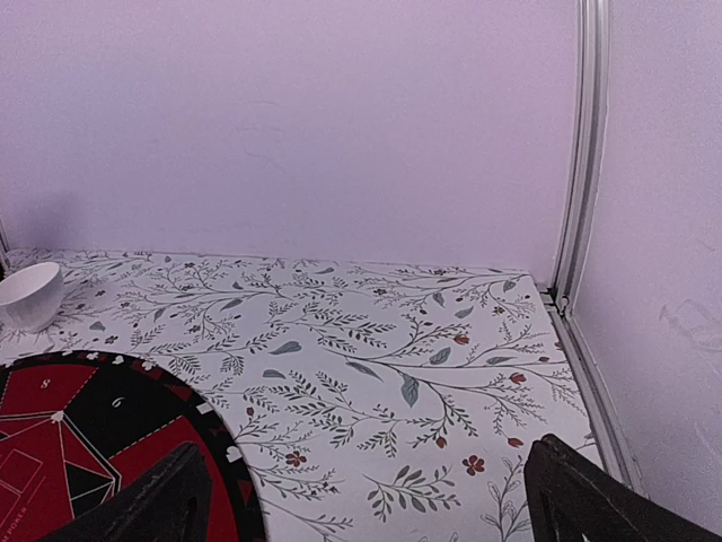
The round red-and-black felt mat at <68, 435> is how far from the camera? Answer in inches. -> The round red-and-black felt mat at <68, 435> sits about 9.6 inches away.
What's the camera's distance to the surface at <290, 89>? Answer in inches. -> That's 17.6 inches.
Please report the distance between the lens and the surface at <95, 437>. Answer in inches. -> Depth: 9.7 inches.
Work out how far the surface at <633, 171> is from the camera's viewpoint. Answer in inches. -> Somewhere near 12.1 inches.
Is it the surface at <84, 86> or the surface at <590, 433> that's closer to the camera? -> The surface at <590, 433> sits closer.
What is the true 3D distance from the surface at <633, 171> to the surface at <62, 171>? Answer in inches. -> Roughly 34.5 inches.
